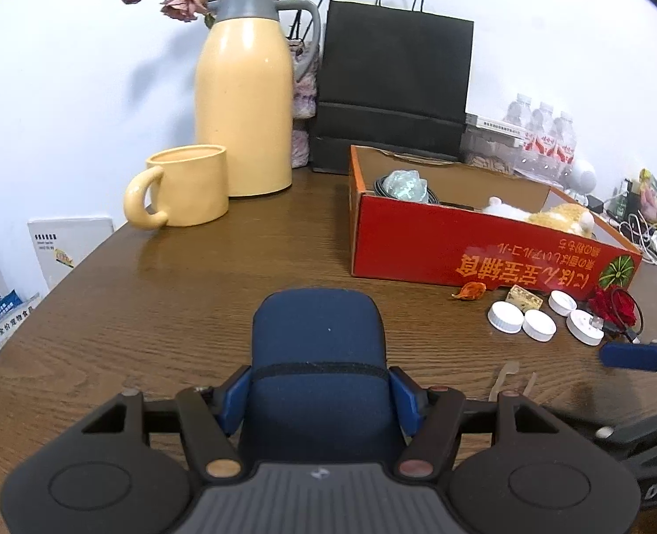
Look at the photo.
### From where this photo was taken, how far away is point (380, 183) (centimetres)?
Around 39.4 centimetres

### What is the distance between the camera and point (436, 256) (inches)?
Around 9.9 inches

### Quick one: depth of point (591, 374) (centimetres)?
Around 18.0 centimetres

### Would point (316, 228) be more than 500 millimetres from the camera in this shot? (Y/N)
N

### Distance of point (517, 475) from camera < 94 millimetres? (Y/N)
Y

